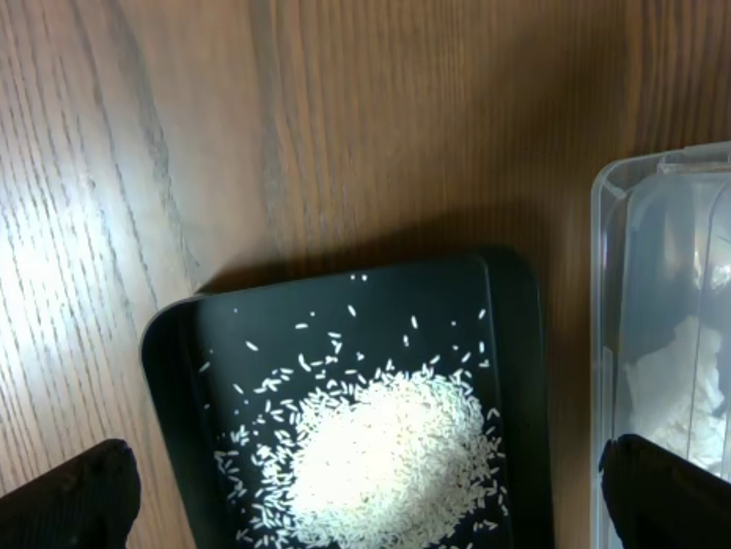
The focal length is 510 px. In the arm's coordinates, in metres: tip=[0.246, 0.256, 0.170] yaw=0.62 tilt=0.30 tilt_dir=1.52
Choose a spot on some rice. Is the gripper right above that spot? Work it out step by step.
Rice: pixel (387, 449)
Spot straight below the gripper: (302, 271)
Offset right in the image ≈ 0.048 m
Offset up in the image ≈ -0.107 m
Image right, in the arm's axes = (cos(yaw), sin(yaw)) = (cos(0.62), sin(0.62)) = (0.814, 0.581)
Image up, in the arm's axes = (-sin(yaw), cos(yaw)) = (-0.581, 0.814)
Move = offset right · image right + offset up · image up = 0.048 · (0.814, 0.581) + (-0.107) · (-0.581, 0.814) = (0.101, -0.059) m
New position = tip + move = (0.246, 0.256) + (0.101, -0.059) = (0.347, 0.197) m
Length of the move = √(0.101² + (-0.059)²) = 0.117 m
Lined up (within 0.02 m)? 0.117 ≥ 0.02, so no
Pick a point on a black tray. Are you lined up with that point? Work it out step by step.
Black tray: pixel (175, 392)
Spot straight below the gripper: (302, 271)
Offset right in the image ≈ -0.065 m
Offset up in the image ≈ -0.058 m
Image right, in the arm's axes = (cos(yaw), sin(yaw)) = (cos(0.62), sin(0.62)) = (0.814, 0.581)
Image up, in the arm's axes = (-sin(yaw), cos(yaw)) = (-0.581, 0.814)
Move = offset right · image right + offset up · image up = -0.065 · (0.814, 0.581) + (-0.058) · (-0.581, 0.814) = (-0.019, -0.085) m
New position = tip + move = (0.246, 0.256) + (-0.019, -0.085) = (0.227, 0.171) m
Length of the move = √((-0.019)² + (-0.085)²) = 0.087 m
Lined up (within 0.02 m)? 0.087 ≥ 0.02, so no
